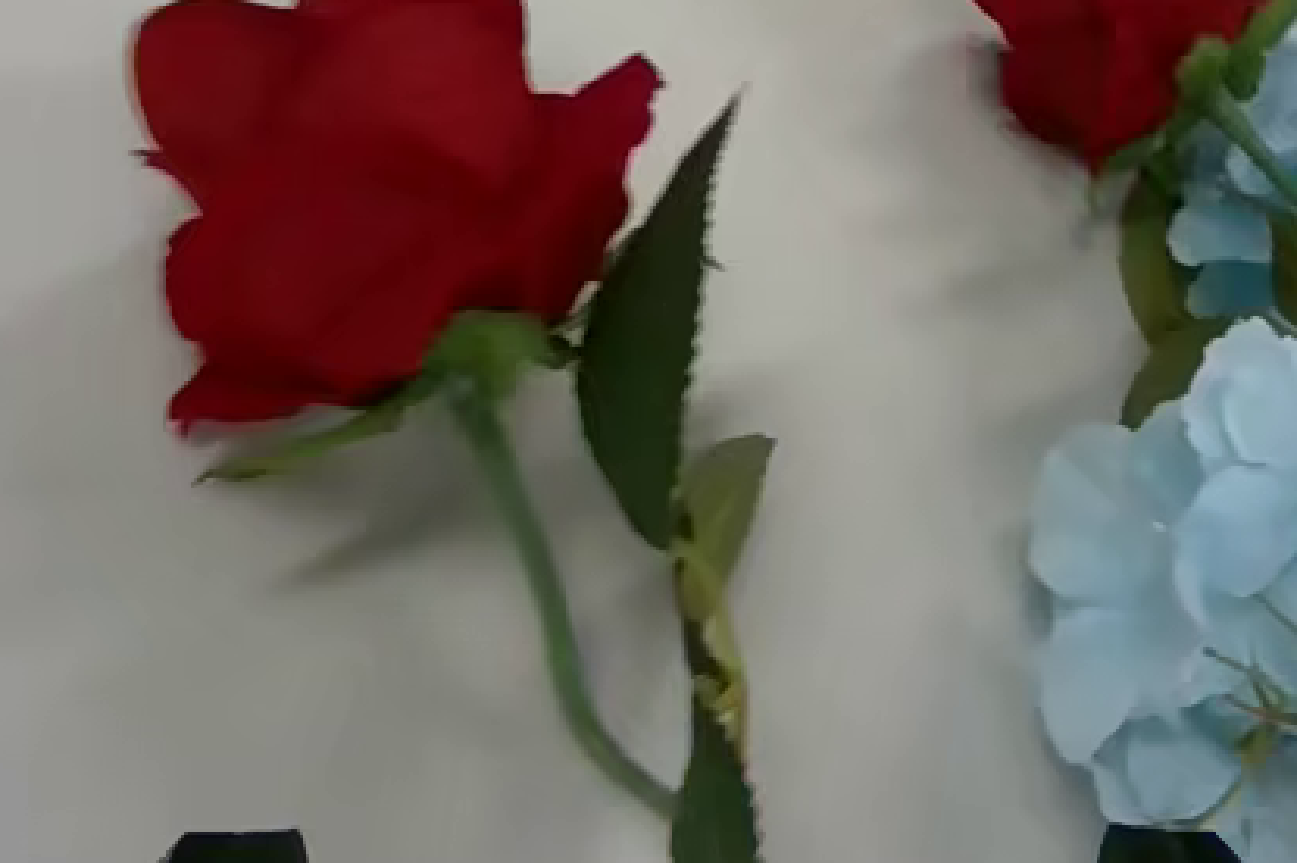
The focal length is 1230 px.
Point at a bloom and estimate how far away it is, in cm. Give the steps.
Location: (339, 182)
Edge pixels: (202, 211), (625, 167)
Apparent size = √((625 - 202)² + (211 - 167)²) = 425 px
Physical size ≈ 6.5 cm
Depth = focal length × physical size / apparent size = 1230 × 6.5 / 425 = 18.8 cm
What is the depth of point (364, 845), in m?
0.187
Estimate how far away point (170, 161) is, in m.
0.185
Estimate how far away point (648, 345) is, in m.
0.178
